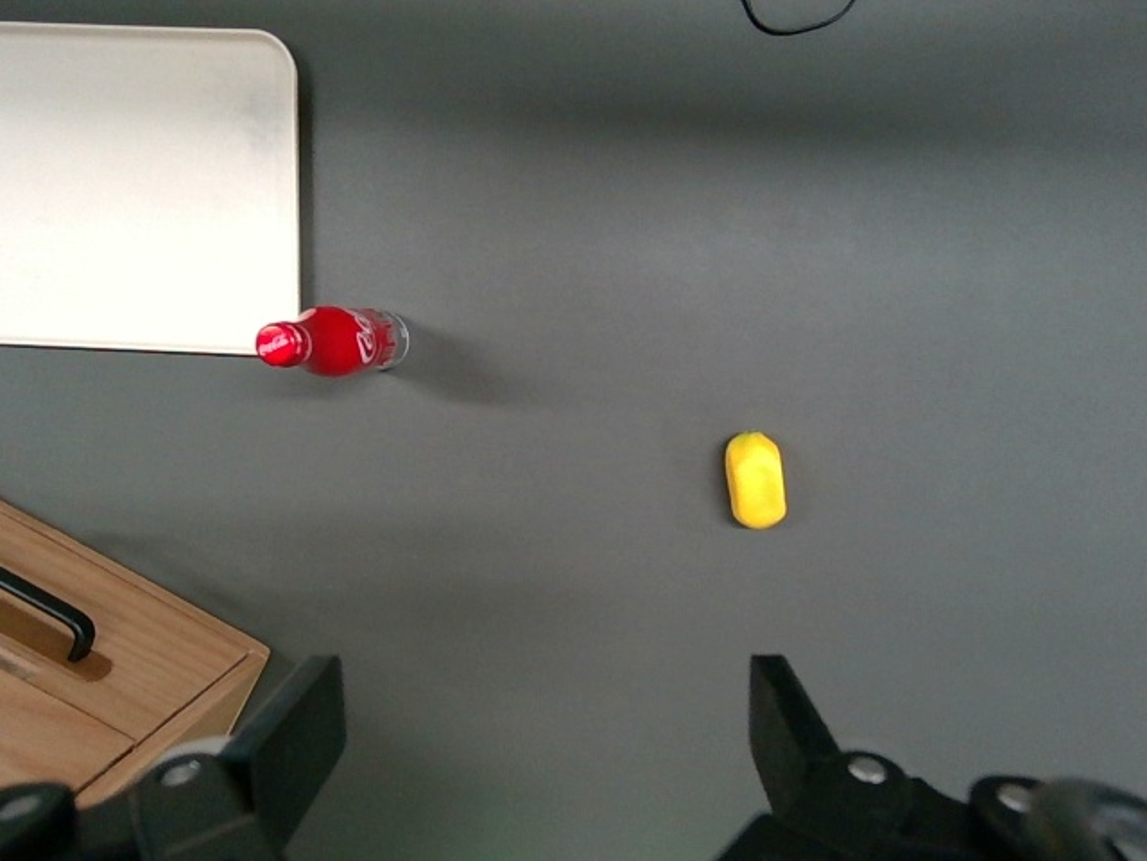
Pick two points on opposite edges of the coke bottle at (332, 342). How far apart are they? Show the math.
True size ≈ 4.9 cm
Edge pixels: (332, 307), (332, 377)
Size in pixels = 377 - 307 = 70 px
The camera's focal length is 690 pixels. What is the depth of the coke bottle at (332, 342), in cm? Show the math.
Depth = focal length * true size / size in pixels = 690 * 4.9 / 70 = 48.3 cm
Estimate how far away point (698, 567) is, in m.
0.62
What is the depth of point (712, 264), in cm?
58.5
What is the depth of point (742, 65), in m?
0.56
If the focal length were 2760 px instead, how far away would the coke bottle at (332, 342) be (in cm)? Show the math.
Depth = focal length * true size / size in pixels = 2760 * 4.9 / 70 = 193.2 cm
